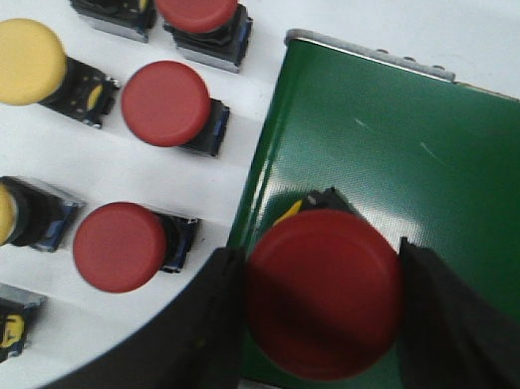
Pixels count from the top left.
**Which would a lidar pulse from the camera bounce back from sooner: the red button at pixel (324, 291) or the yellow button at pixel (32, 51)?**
the red button

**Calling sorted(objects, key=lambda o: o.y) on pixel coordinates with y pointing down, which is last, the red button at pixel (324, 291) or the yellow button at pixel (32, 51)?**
the red button

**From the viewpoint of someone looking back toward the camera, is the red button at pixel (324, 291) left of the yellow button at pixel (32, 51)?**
yes

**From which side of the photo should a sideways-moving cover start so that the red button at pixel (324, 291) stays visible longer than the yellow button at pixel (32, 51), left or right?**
left

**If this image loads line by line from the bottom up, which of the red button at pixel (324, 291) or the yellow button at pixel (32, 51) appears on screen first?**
the red button

